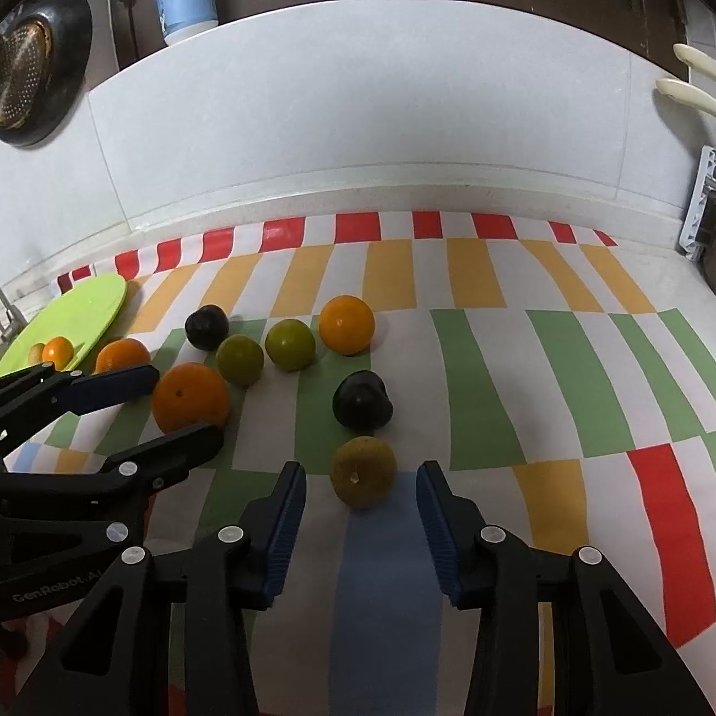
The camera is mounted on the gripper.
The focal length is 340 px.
<question>If a tool sweeps the small orange near <191, 394> leftward in the camera image, does the small orange near <191, 394> get closer to the brownish-yellow fruit near <363, 468>?</question>
<answer>no</answer>
<question>After the small orange near <191, 394> and the brownish-yellow fruit near <363, 468> trade places, the small orange near <191, 394> ends up on which side of where it started in the image, right or left?</question>
<answer>right</answer>
<question>To set a cup down right next to the green plate near <81, 314>, which side of the image should it go on, left or right?</question>
<answer>left</answer>
